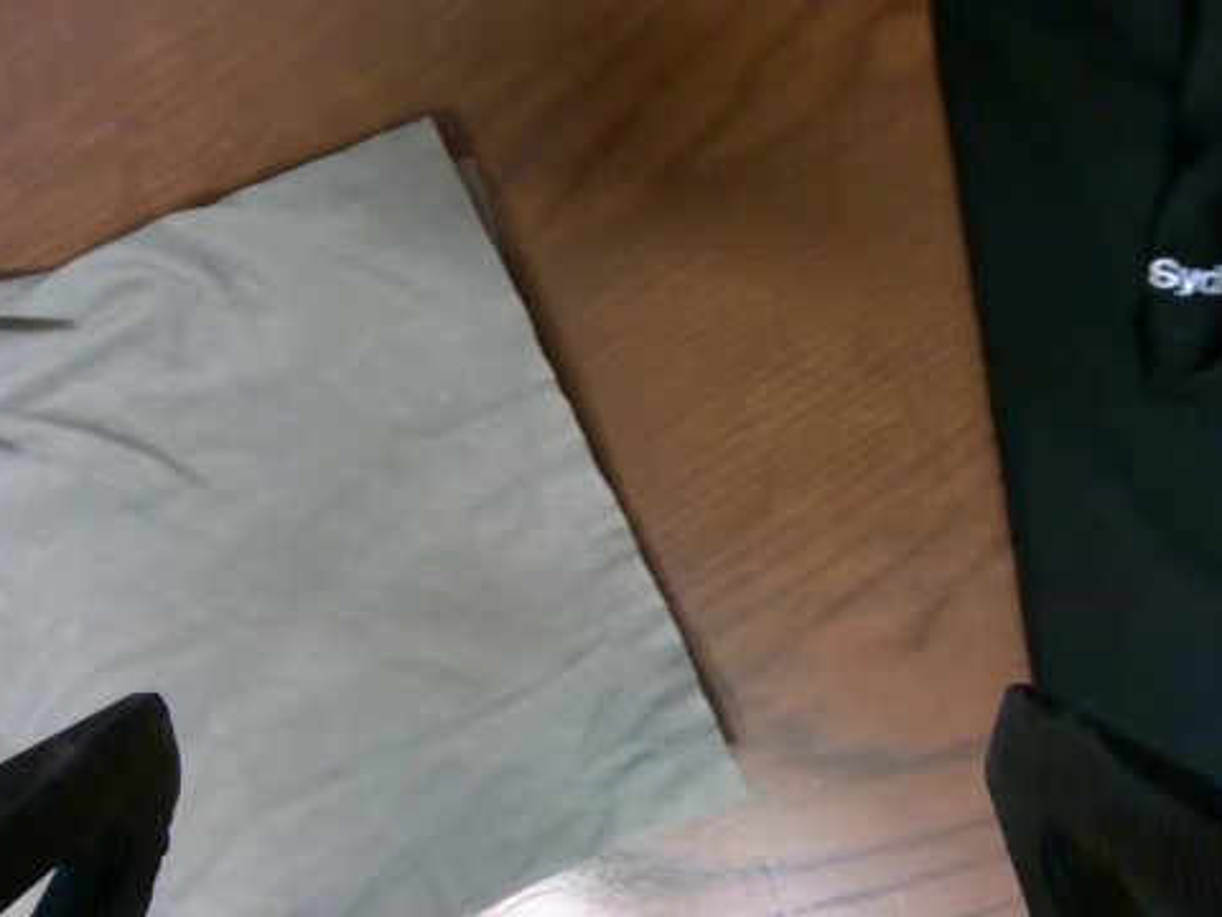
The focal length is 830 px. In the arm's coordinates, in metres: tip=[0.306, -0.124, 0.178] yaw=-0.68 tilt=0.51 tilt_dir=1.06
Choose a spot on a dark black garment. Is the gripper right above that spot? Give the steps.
Dark black garment: at (1174, 126)
Spot straight below the gripper: (627, 596)
Gap right in the picture ≈ 0.172 m
Gap up in the picture ≈ 0.151 m
Picture right, in the arm's axes = (cos(yaw), sin(yaw)) = (cos(-0.68), sin(-0.68)) = (0.778, -0.629)
Picture up, in the arm's axes = (-sin(yaw), cos(yaw)) = (0.629, 0.778)
Move = gap right * picture right + gap up * picture up = 0.172 * (0.778, -0.629) + 0.151 * (0.629, 0.778) = (0.229, 0.009) m
Goal = tip + move = (0.306, -0.124) + (0.229, 0.009) = (0.535, -0.115) m
Distance to move = sqrt(0.229^2 + 0.009^2) = 0.229 m
Lined up (within 0.02 m)? 0.229 >= 0.02, so no
